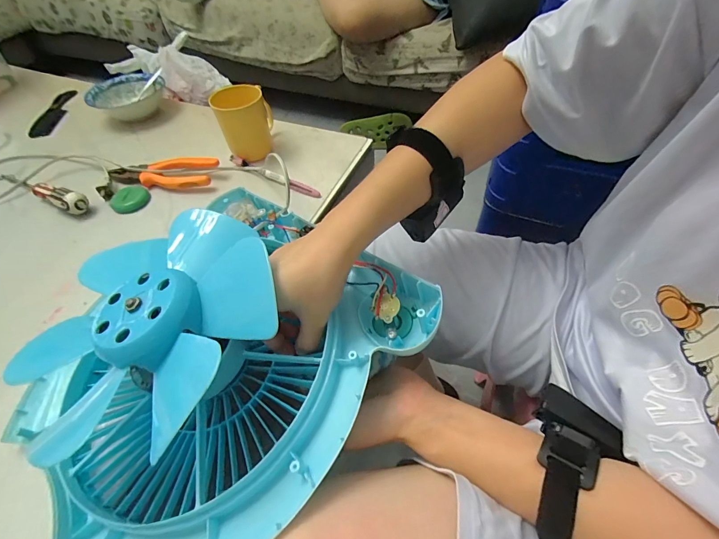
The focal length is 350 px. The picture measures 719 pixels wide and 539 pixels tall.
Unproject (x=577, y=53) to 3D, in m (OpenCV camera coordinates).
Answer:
(0.157, -0.156, 0.243)

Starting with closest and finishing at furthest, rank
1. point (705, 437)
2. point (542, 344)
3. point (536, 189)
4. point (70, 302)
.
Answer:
1. point (705, 437)
2. point (542, 344)
3. point (70, 302)
4. point (536, 189)

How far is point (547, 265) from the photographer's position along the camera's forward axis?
0.407 m

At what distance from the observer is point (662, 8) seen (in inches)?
7.93

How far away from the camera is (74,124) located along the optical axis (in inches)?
29.19

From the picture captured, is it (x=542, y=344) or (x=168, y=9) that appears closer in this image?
(x=542, y=344)

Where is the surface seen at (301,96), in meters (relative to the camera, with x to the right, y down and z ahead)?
(-0.248, -0.750, 1.469)

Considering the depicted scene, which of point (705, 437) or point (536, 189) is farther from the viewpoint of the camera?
point (536, 189)

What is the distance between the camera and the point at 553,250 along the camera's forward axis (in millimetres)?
431

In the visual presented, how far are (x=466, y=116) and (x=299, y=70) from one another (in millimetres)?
1244

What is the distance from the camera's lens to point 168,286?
28.3 centimetres

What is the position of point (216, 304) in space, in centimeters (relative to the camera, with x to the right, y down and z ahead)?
(-11.9, 2.9, 29.2)

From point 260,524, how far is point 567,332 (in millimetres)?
344

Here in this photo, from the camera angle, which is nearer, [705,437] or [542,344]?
[705,437]

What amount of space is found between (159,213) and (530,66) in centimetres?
54.6

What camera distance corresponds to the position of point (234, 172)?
60.3 centimetres

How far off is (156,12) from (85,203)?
1.313 m

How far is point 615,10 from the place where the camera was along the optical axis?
221 millimetres

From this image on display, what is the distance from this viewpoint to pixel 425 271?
394mm

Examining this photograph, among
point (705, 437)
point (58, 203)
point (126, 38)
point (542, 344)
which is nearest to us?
point (705, 437)

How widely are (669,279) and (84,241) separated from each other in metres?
0.695

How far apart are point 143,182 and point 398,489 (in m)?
0.598

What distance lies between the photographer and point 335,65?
4.208 feet
